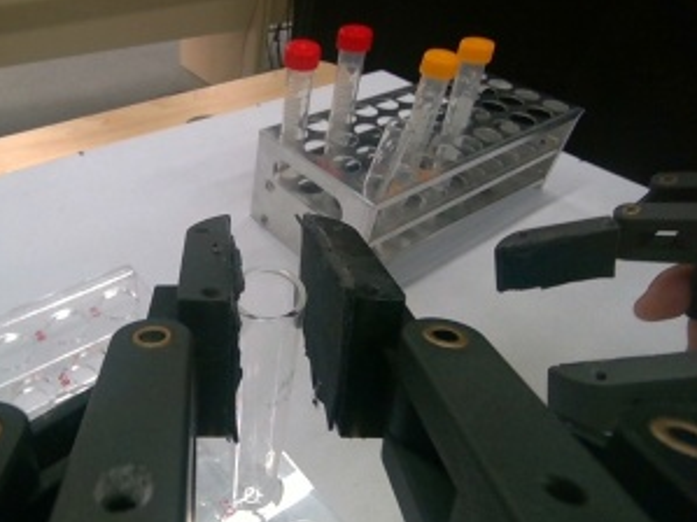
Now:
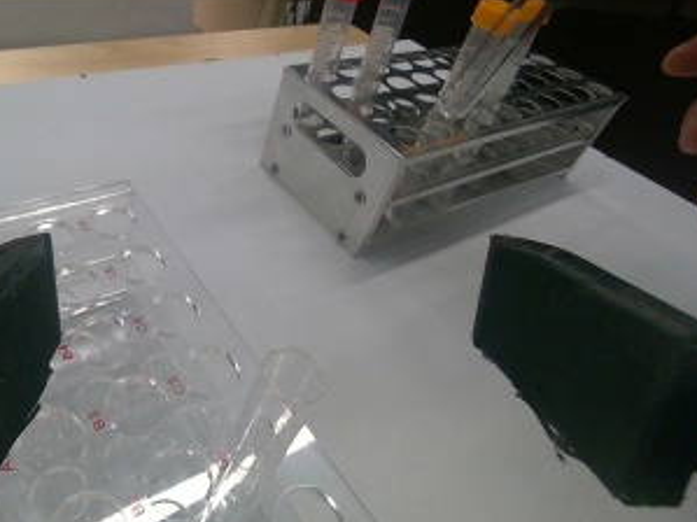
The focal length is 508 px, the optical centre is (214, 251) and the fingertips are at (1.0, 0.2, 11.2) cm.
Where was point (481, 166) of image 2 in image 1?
[455, 194]
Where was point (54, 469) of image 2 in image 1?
out of view
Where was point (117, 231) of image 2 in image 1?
[124, 312]
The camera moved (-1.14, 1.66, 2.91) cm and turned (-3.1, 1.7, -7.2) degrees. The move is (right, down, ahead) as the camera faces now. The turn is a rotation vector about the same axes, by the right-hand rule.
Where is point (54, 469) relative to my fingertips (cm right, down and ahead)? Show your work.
Same point in image 1: out of view, so can't triangulate
Depth by eye ~ 12.6 cm
Right of the camera = (x - centre x) * depth / focal length = (54 - 214) * 12.6 / 508 = -4.0 cm
Down from the camera = (y - centre y) * depth / focal length = (469 - 251) * 12.6 / 508 = 5.4 cm
Offset = (right, down, depth) - fingertips = (-4.0, 5.4, 12.6) - (1.0, 0.2, 11.2) = (-5.0, 5.2, 1.4) cm
If I closed now, would that point be between the fingertips? no
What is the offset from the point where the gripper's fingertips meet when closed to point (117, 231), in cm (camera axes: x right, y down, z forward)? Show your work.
Same point in image 1: (124, 312)
Lens distortion: small
With the camera's turn undone = (124, 312) rotated by (3.1, -1.7, 7.2) degrees = (104, 272)
Shift in y = 272 - 231 = 41 px
Pixels from centre = 272 - 251 = 21 px
Depth = (focal length * move down - pixels from centre * move ahead) / shift = (508 * 1.66 - 21 * 2.91) / 41 = (843.28 - 61.11) / 41 = 782.17 / 41 = 19.1 cm
Right of the camera = (x - centre x) * depth / focal length = (117 - 214) * 19.1 / 508 = -3.6 cm
Down from the camera = (y - centre y) * depth / focal length = (231 - 251) * 19.1 / 508 = -0.8 cm
Offset = (right, down, depth) - fingertips = (-3.6, -0.8, 19.1) - (1.0, 0.2, 11.2) = (-4.6, -1.0, 7.9) cm
If I closed now, would that point be between the fingertips? no
